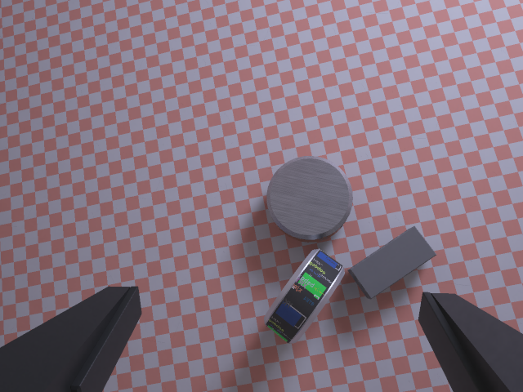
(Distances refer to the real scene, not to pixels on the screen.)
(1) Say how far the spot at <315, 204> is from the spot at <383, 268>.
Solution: 8.8 centimeters.
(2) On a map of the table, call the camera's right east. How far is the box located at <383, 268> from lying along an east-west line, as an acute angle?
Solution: 33 degrees.
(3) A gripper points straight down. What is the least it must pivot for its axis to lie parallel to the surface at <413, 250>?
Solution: 90 degrees.
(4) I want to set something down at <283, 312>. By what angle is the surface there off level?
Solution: 28 degrees.
